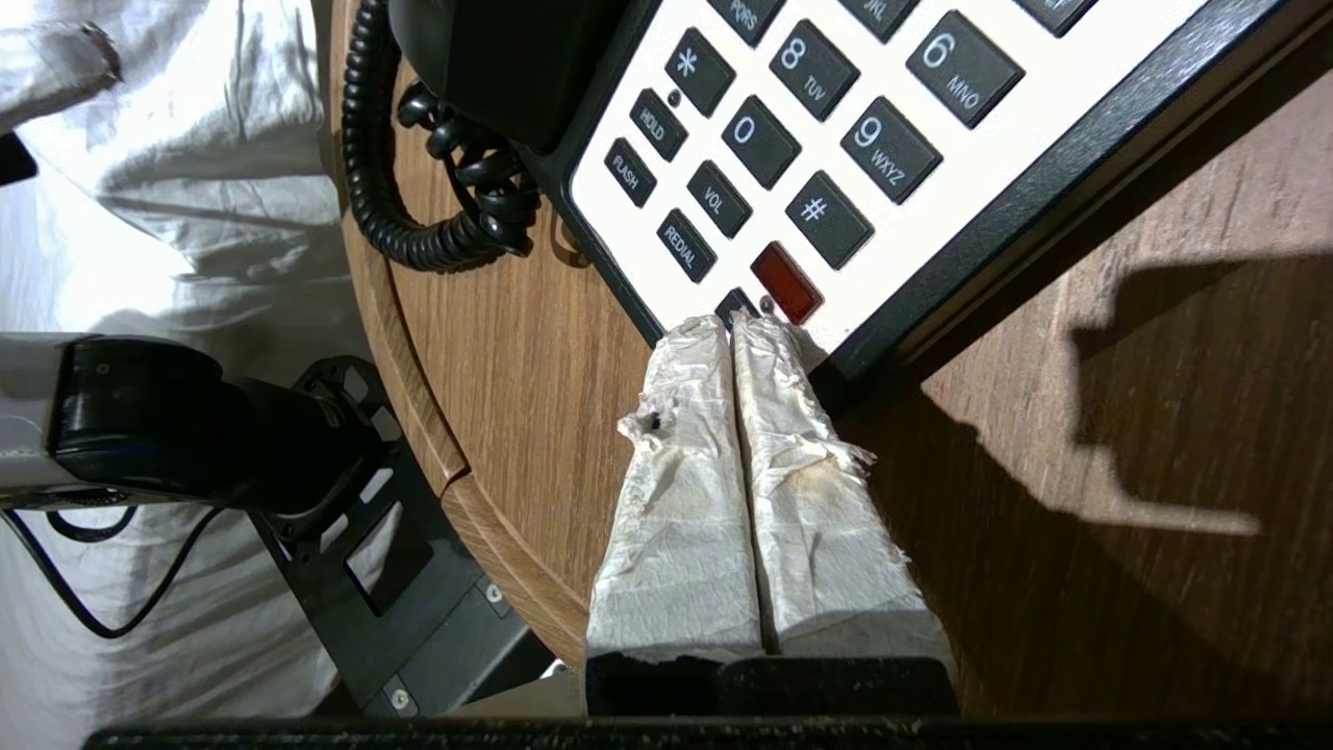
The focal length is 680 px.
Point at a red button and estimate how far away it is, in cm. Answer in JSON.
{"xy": [788, 288], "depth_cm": 12.2}
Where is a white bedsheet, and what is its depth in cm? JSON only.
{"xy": [173, 241], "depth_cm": 41.5}
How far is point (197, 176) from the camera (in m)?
0.401
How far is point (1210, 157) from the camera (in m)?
0.111
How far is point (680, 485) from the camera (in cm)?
8.6
